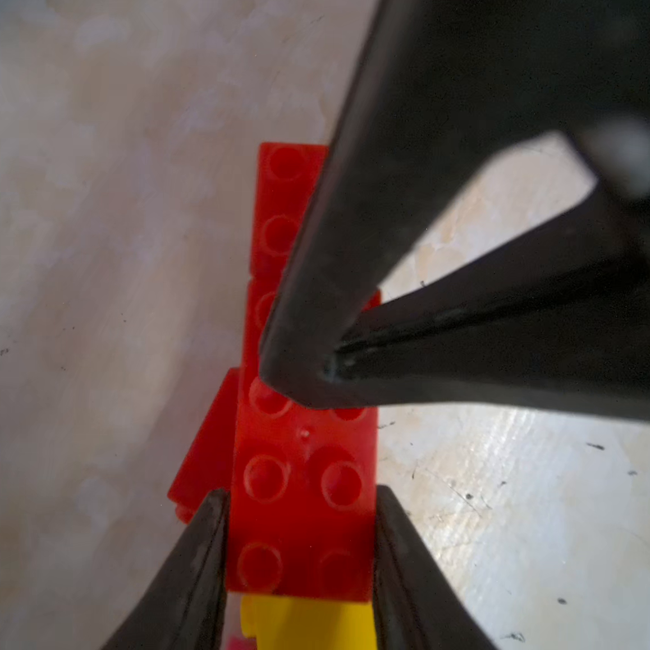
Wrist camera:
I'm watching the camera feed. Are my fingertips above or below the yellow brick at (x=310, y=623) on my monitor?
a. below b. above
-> b
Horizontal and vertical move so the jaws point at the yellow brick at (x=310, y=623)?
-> 4 mm to the right, 20 mm down
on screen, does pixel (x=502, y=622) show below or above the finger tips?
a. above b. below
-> b
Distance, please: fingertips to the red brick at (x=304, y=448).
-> 22 mm
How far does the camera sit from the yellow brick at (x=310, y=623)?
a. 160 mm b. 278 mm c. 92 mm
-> c
